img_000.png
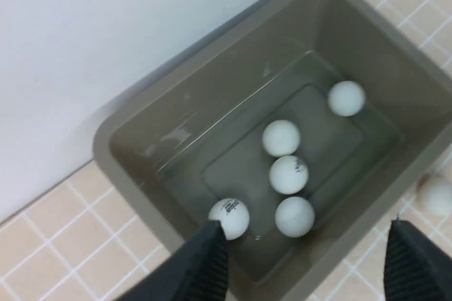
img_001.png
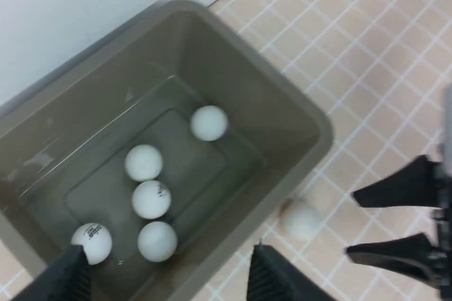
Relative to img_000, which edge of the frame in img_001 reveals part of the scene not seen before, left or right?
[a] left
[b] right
b
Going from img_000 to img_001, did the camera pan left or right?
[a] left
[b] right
b
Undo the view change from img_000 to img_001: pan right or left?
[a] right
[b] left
b
